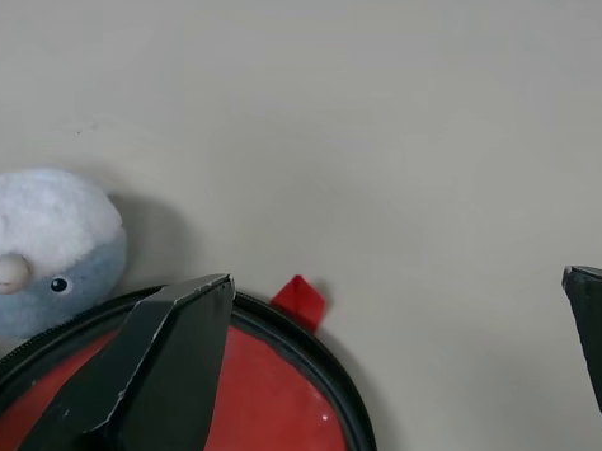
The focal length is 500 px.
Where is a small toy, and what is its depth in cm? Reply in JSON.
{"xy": [23, 254], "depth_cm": 20.7}
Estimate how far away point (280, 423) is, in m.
0.21
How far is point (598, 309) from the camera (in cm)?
8.9
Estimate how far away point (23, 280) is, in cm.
20.2
